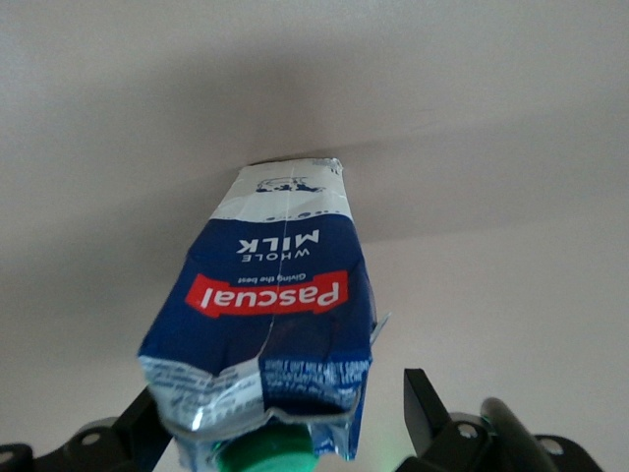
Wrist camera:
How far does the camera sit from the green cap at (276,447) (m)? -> 0.110 m.
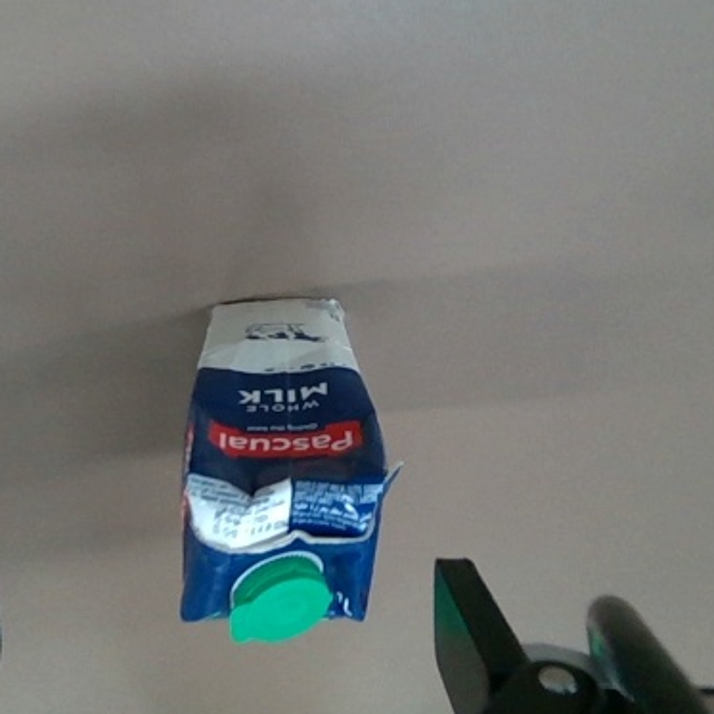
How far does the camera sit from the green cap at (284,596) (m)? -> 0.240 m.
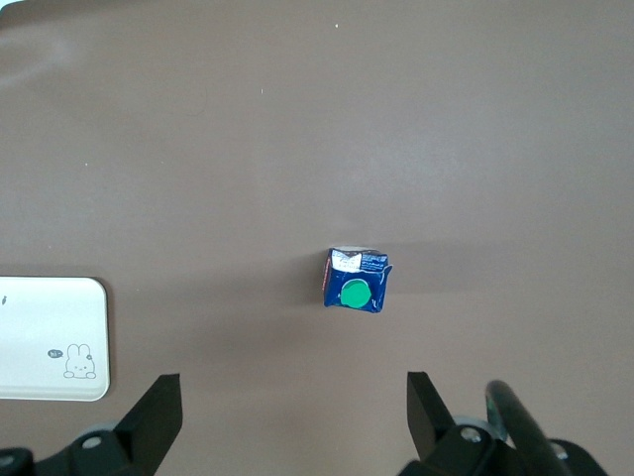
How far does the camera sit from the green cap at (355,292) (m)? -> 0.432 m.
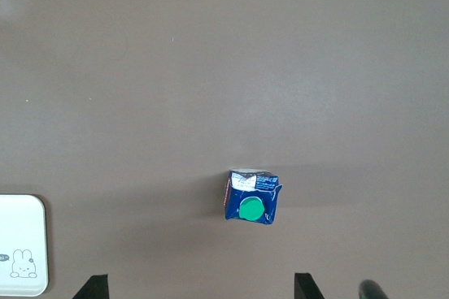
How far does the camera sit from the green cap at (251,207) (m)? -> 0.426 m.
